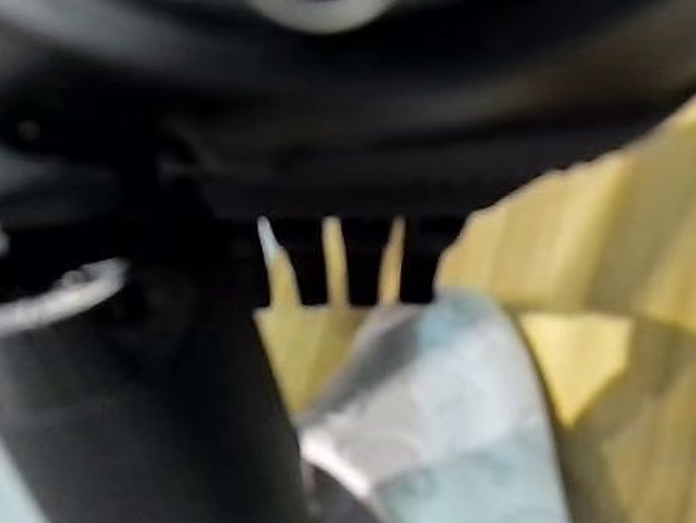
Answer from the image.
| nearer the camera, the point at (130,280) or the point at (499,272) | the point at (130,280) |
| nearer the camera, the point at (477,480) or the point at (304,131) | the point at (304,131) |
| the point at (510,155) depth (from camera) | 5.6 centimeters |
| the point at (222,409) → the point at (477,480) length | 9.7 centimeters |
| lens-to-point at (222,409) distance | 7.1 centimeters |
